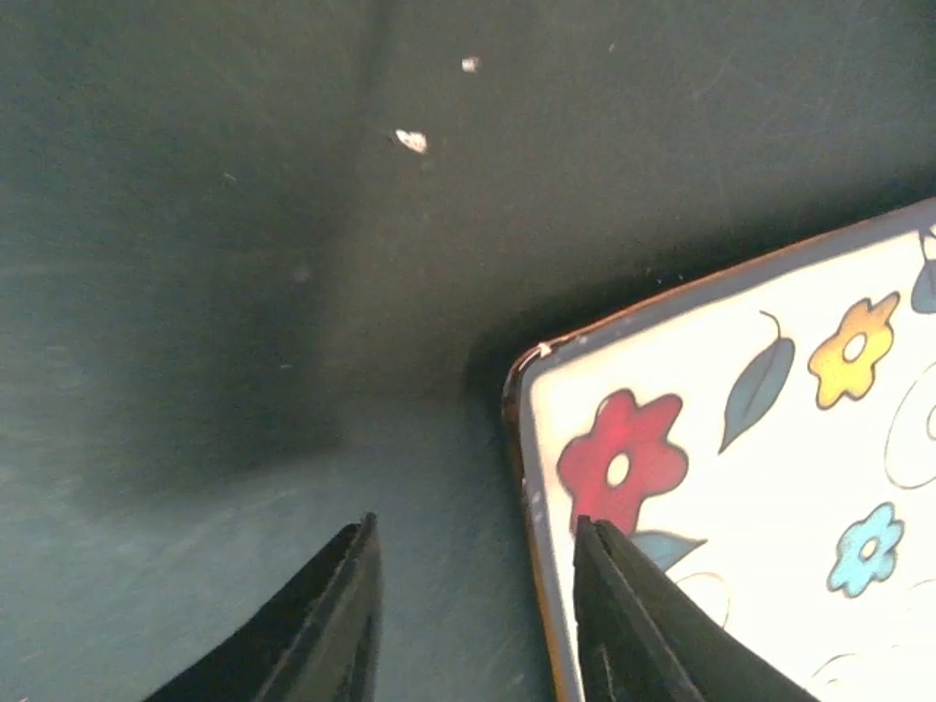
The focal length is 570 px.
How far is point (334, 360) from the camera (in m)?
0.11
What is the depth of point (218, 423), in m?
0.11
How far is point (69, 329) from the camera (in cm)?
9.2
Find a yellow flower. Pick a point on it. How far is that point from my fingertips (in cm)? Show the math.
Where the fingertips would meet: pixel (478, 552), depth ~ 9.6 cm
Yellow flower: pixel (843, 361), depth ~ 15.5 cm
Forward = object depth - fingertip depth = 15.5 - 9.6 = 5.9 cm
Right of the fingertips ~ 10.2 cm
Down from the fingertips ~ -3.1 cm
Straight-line distance = sqrt(forward**2 + right**2 + down**2) = sqrt(5.9**2 + 10.2**2 + (-3.1)**2) = 12.2 cm
